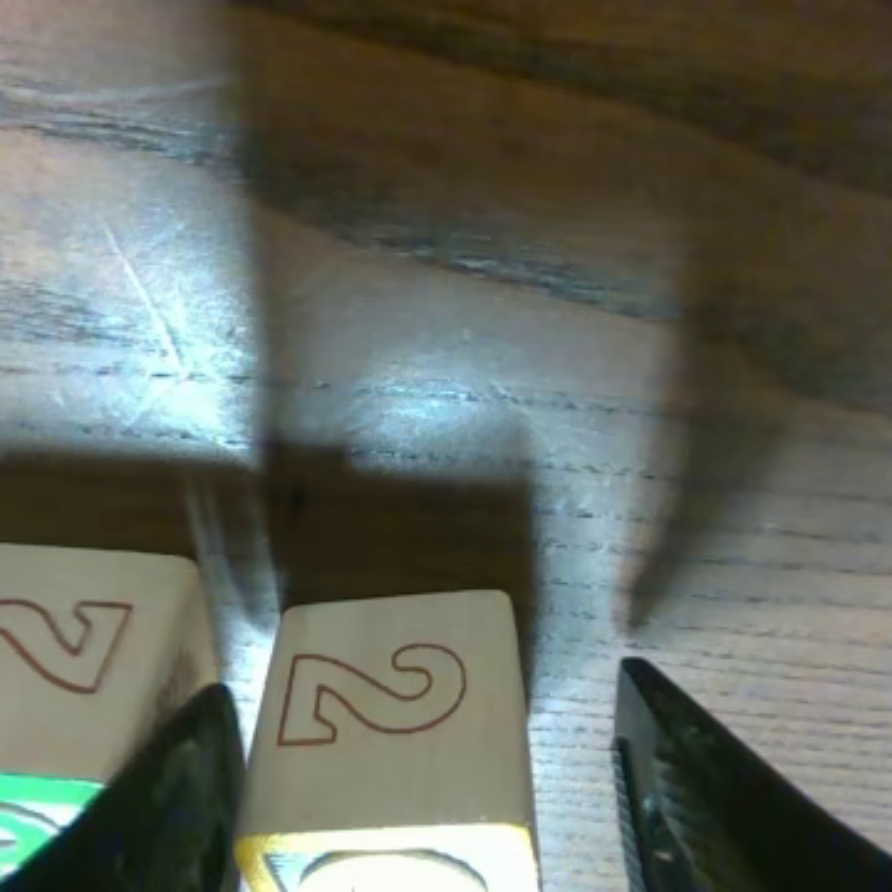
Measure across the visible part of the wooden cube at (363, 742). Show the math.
Real size ~ 2.8 cm
Edges: (253, 742), (526, 742)
Apparent size = 526 - 253 = 273 px
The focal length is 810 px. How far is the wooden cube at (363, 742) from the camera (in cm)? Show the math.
Distance = focal length * real size / apparent size = 810 * 2.8 / 273 = 8.3 cm
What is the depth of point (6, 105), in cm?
6.9
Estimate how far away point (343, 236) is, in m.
0.07
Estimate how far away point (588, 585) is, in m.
0.10
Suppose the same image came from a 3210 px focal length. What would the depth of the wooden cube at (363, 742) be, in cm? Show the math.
Distance = focal length * real size / apparent size = 3210 * 2.8 / 273 = 32.9 cm
